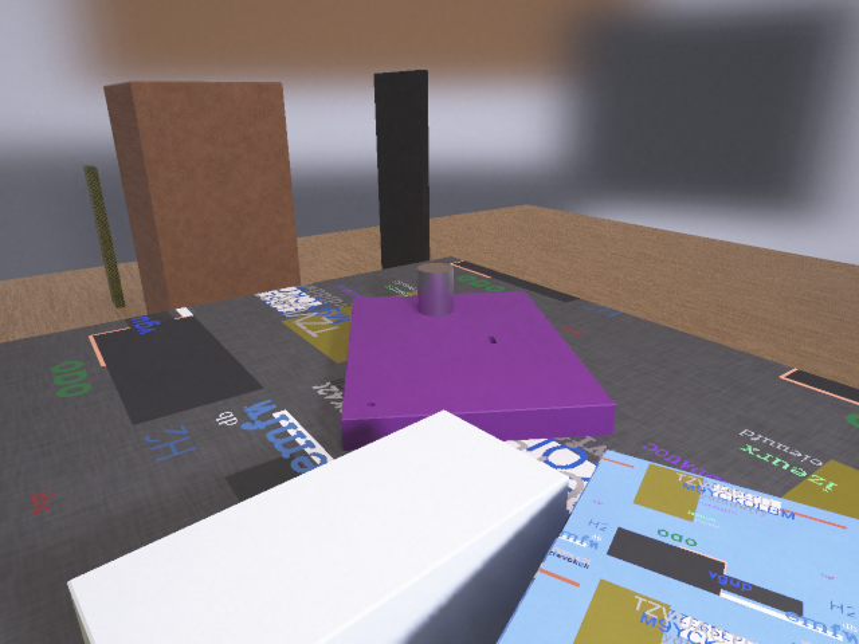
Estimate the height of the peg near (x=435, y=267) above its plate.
34 mm
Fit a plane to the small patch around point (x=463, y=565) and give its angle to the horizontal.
90°
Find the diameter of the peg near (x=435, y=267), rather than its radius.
28 mm
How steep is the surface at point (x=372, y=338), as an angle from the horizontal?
0°
